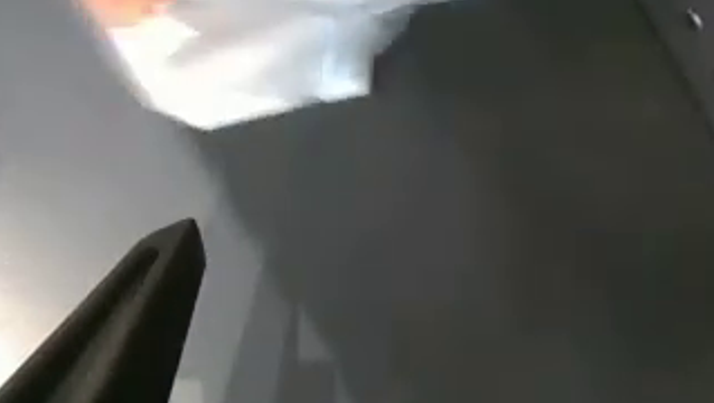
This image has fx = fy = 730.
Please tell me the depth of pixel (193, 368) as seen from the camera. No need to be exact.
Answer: Roughly 20 cm from the viewpoint.
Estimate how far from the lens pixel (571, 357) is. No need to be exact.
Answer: I'd say 23 cm.
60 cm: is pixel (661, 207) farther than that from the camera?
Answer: no
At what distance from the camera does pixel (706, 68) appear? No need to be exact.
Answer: Somewhere near 24 cm.
